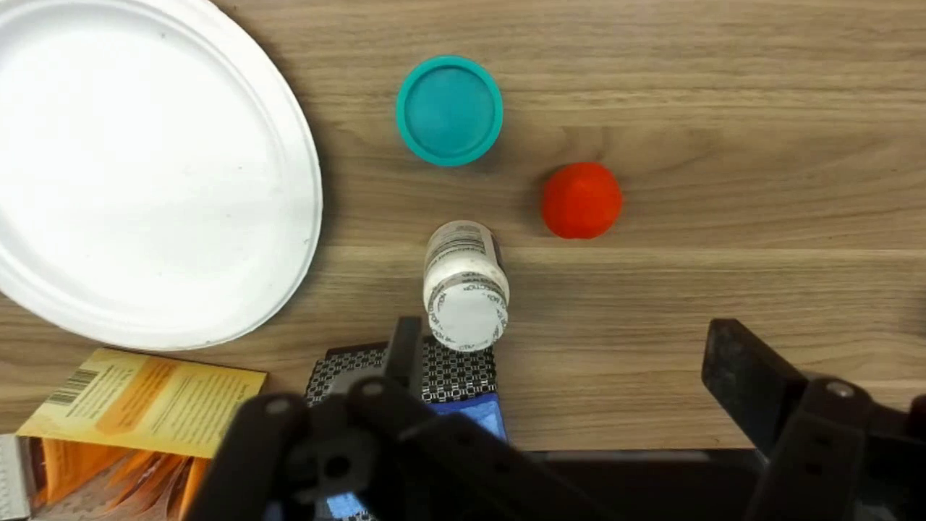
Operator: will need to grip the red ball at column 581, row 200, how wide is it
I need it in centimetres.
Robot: ~4.4 centimetres
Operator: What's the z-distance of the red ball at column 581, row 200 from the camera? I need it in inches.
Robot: ~11.1 inches
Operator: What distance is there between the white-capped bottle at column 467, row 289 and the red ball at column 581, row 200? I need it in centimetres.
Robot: ~8.2 centimetres
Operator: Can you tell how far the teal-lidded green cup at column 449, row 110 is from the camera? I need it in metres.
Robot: ~0.251 metres
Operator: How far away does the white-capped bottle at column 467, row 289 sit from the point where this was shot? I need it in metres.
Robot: ~0.251 metres
